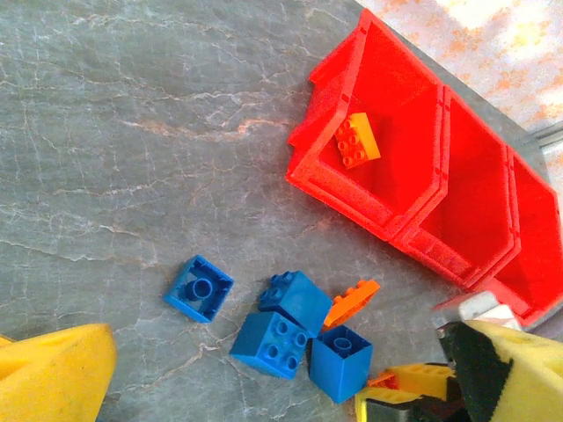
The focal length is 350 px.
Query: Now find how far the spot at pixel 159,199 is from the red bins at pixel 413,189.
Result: Approx. 21.8 centimeters
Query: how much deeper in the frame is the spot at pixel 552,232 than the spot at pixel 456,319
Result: Approx. 22.9 centimeters
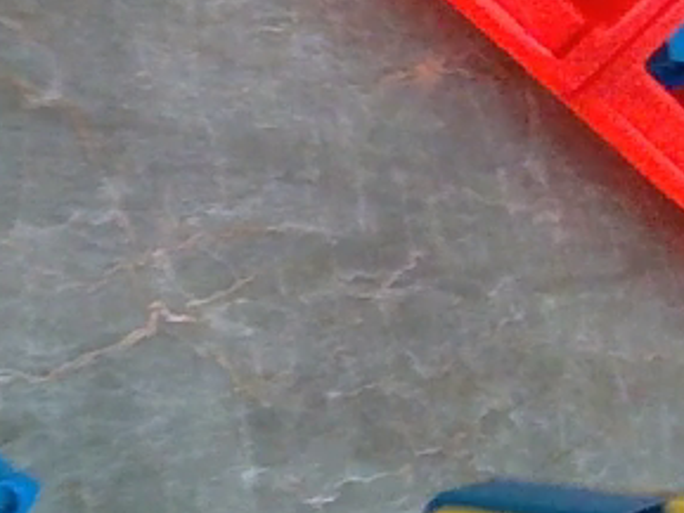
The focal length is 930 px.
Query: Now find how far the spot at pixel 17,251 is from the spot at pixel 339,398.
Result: Approx. 11.3 centimeters
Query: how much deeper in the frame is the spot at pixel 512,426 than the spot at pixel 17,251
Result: Approx. 11.8 centimeters
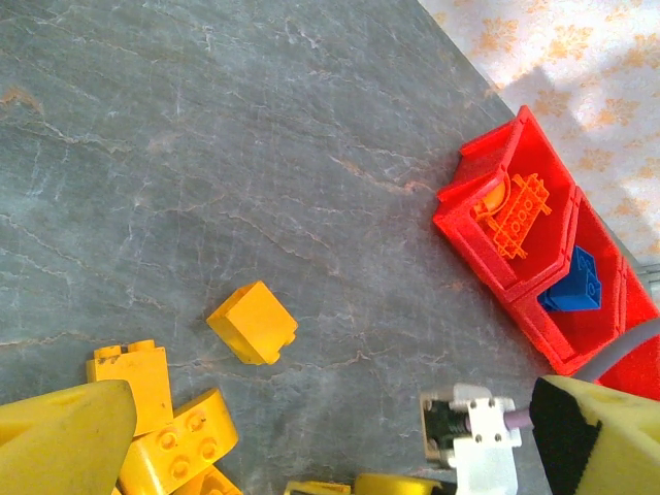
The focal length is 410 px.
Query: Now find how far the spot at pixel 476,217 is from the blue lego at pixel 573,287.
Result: Approx. 13.3 centimeters
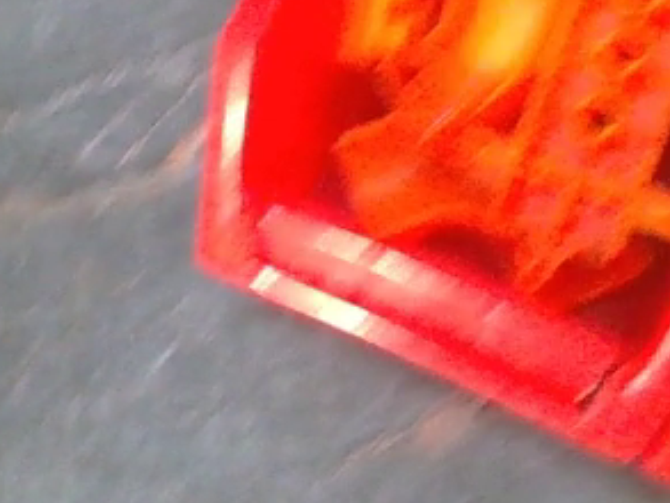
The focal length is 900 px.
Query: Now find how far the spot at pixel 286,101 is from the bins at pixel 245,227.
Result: Approx. 3.2 centimeters
